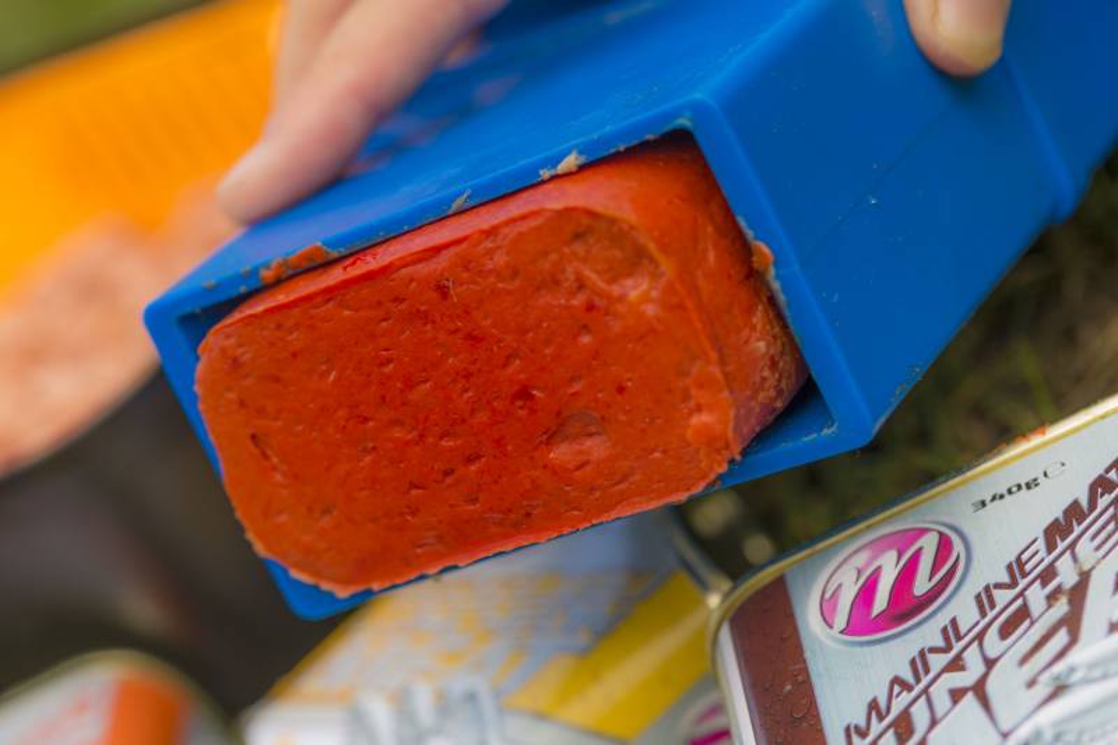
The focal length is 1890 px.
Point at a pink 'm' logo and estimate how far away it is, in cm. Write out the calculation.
Pixel: (890, 582)
Endpoints: (822, 619), (962, 541)
Apparent size = √((962 − 822)² + (619 − 541)²) = 160 px
True size ≈ 2.8 cm
Distance from the camera = focal length × true size ÷ apparent size = 1890 × 2.8 ÷ 160 = 33.1 cm
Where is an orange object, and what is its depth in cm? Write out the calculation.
Pixel: (499, 375)
Endpoints: (222, 471), (763, 283)
Apparent size = √((763 − 222)² + (471 − 283)²) = 573 px
True size ≈ 9.5 cm
Distance from the camera = focal length × true size ÷ apparent size = 1890 × 9.5 ÷ 573 = 31.3 cm
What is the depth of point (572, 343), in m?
0.305
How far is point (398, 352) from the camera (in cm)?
31.7
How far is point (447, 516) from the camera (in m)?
0.330
